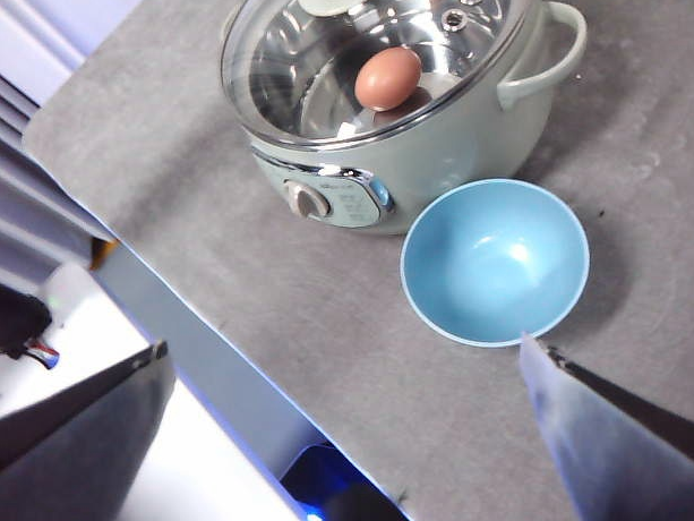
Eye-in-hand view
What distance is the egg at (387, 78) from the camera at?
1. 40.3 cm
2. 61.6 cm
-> 1.
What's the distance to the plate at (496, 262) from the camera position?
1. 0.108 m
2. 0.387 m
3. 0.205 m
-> 2.
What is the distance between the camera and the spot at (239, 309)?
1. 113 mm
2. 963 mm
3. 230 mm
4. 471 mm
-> 4.
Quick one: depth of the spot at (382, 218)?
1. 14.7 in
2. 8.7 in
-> 1.
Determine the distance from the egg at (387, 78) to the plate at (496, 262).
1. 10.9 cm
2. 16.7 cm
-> 2.
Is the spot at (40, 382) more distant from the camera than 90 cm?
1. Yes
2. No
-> 2.
